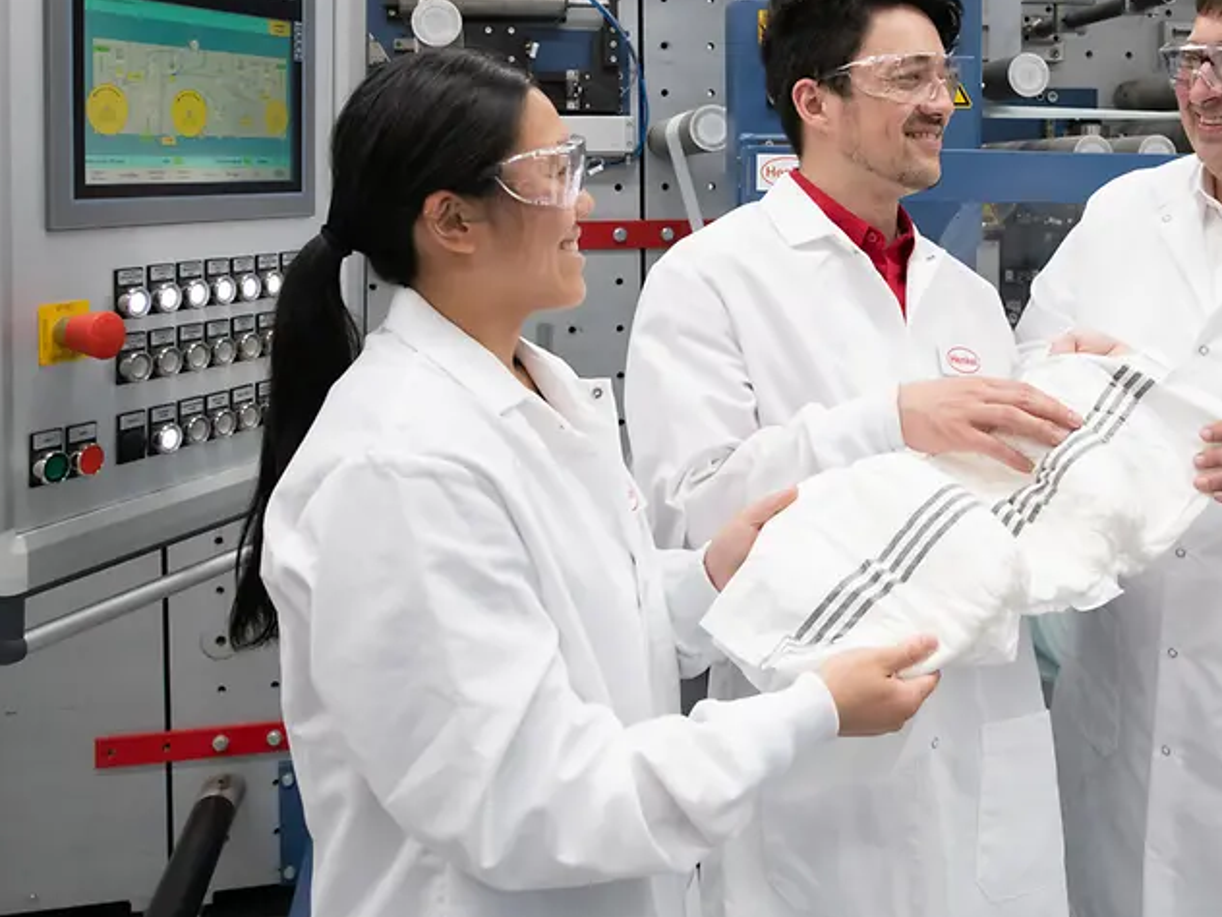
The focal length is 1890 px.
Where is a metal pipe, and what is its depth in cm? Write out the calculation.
Pixel: (128, 602)
Opposite edges: (28, 641), (232, 560)
Apparent span = √((232 - 28)² + (641 - 560)²) = 219 px
Real span ≈ 22.8 cm
Distance = focal length · real span / apparent span = 1890 · 22.8 / 219 = 196.8 cm
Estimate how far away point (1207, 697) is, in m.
1.883
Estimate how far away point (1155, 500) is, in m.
1.746
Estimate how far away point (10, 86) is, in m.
1.766
